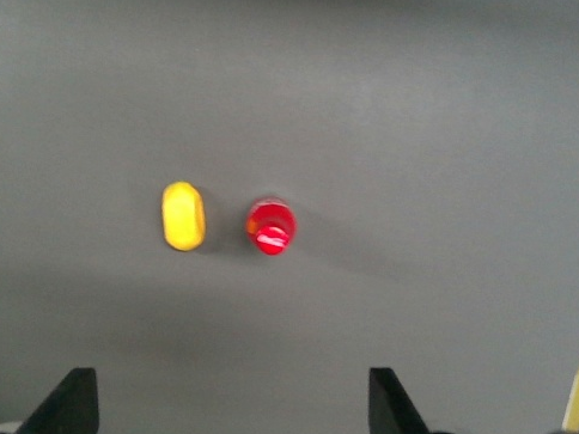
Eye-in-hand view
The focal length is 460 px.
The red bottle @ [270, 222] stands 185 millimeters high.
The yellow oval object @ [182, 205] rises 47 millimeters from the table.
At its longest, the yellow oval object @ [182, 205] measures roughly 82 millimeters.
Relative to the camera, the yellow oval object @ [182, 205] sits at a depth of 530 millimeters.
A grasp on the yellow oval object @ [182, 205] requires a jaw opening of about 47 millimeters.
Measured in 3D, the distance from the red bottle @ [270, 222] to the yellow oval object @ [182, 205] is 163 millimeters.
